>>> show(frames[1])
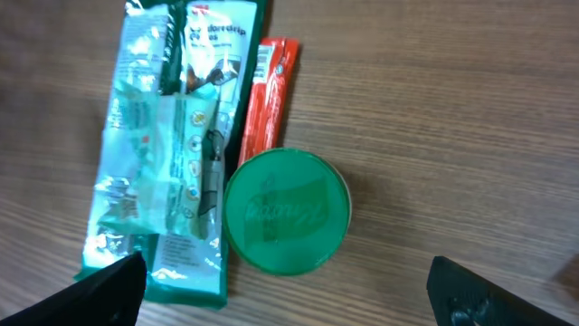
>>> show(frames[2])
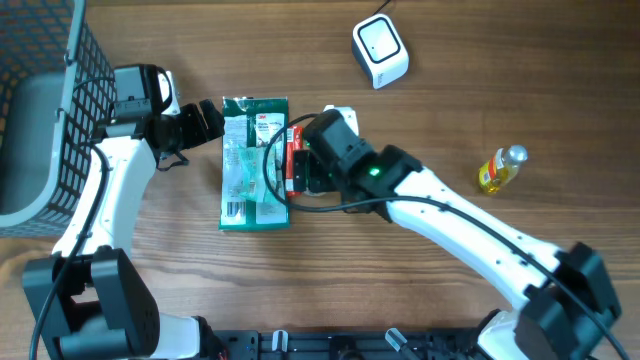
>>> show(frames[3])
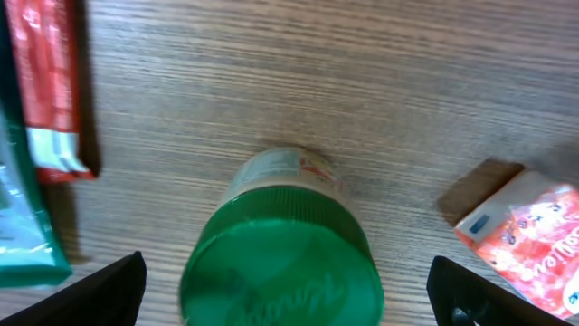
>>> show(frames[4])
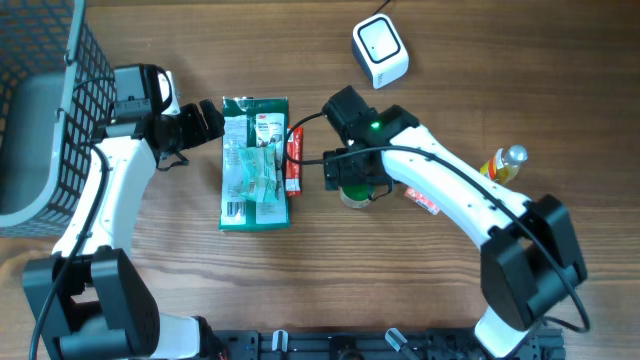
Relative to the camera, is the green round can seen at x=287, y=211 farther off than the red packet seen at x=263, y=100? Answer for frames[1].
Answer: no
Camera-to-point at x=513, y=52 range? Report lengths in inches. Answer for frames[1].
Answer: Roughly 8.0 inches from the viewpoint.
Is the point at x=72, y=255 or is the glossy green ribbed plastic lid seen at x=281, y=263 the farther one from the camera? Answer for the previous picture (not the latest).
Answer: The point at x=72, y=255 is deeper.
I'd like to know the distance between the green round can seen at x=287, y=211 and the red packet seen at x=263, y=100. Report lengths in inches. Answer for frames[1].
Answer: Looks like 4.5 inches.
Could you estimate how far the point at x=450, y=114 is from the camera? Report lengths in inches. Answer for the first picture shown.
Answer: Around 8.3 inches.
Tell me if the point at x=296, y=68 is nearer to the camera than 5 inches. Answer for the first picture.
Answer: no
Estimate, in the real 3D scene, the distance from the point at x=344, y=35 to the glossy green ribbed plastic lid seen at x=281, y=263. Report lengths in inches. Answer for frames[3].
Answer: 4.5 inches
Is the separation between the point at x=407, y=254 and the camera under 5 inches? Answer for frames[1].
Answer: no
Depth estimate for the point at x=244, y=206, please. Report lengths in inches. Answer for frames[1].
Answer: Maybe 6.1 inches.
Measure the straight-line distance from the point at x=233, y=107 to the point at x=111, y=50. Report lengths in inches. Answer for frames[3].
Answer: I get 2.7 inches.
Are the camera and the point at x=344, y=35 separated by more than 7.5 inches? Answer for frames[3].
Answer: no
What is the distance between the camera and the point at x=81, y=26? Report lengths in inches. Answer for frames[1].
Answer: It's 11.6 inches away.
